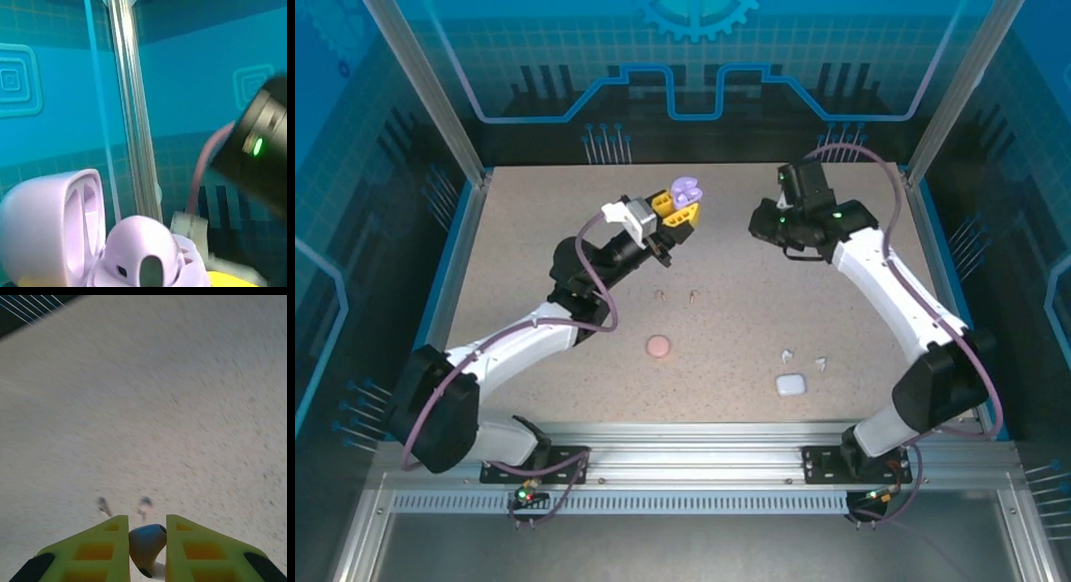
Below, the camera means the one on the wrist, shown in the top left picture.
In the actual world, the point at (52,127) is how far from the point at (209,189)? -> Estimated: 32.2 centimetres.
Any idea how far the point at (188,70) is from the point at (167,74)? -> Around 4.8 centimetres, point to point.
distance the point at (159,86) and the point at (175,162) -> It comes to 15.7 centimetres.
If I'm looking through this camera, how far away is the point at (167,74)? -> Roughly 81.0 centimetres from the viewpoint.
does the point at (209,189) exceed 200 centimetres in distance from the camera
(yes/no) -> no
